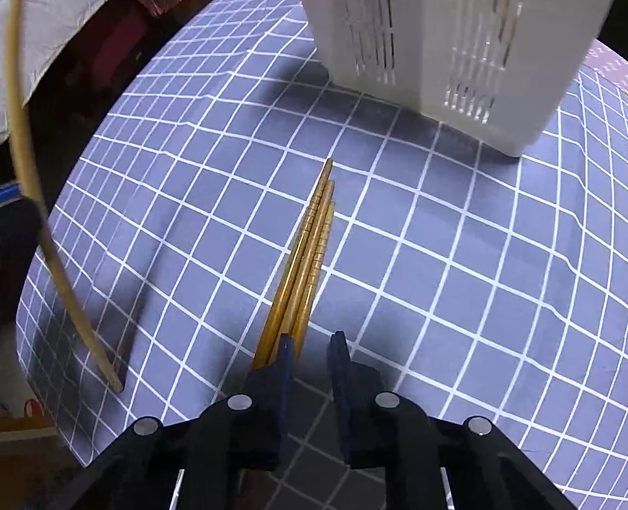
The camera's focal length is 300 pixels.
[request] Which sits in front relative to the camera, point column 440, row 189 or point column 198, row 436?
[reply] Point column 198, row 436 is nearer.
[request] I want the one farther from the camera, the counter at column 481, row 290 or point column 205, row 315.
[reply] Point column 205, row 315 is more distant.
[request] For this image, determine the depth of point column 410, row 278.
[reply] 138 millimeters or so.
[request] How far off is point column 330, row 256 from whoever took this picture?
[reply] I'd say 149 millimeters.
[request] Compute the depth of point column 467, row 385 in camera coordinates.
[reply] Somewhere near 118 millimeters.
[request] How far off is point column 410, row 278 from the counter at column 481, row 290?
[reply] Looks like 36 millimeters.
[request] Find the distance between point column 467, row 385 and point column 330, row 256.
[reply] 91 millimeters
[request] Point column 440, row 189 is how far from point column 436, row 47?
[reply] Roughly 73 millimeters.
